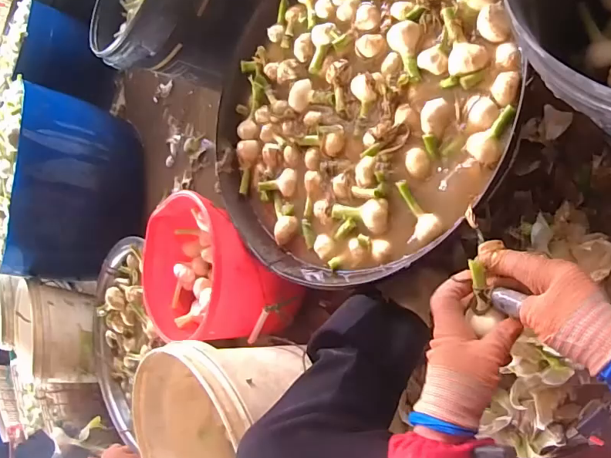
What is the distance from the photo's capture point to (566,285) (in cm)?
34.1

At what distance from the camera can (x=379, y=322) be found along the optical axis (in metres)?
0.61

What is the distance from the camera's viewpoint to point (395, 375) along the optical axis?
542 millimetres

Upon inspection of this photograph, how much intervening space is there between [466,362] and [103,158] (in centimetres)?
122.3

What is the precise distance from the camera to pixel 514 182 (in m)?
0.69

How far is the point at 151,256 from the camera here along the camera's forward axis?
93.7cm

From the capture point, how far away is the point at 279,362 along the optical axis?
703mm

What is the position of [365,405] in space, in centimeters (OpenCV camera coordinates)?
(5.4, 19.5, 50.5)

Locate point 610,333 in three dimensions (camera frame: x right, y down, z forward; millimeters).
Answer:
(226, 90, 310)

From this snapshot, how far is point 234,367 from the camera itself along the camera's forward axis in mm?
616

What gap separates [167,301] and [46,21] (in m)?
1.42

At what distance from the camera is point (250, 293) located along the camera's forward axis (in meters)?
0.80

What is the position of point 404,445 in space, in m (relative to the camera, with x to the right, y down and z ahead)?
(0.068, 0.182, 0.366)

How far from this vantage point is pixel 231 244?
31.43 inches
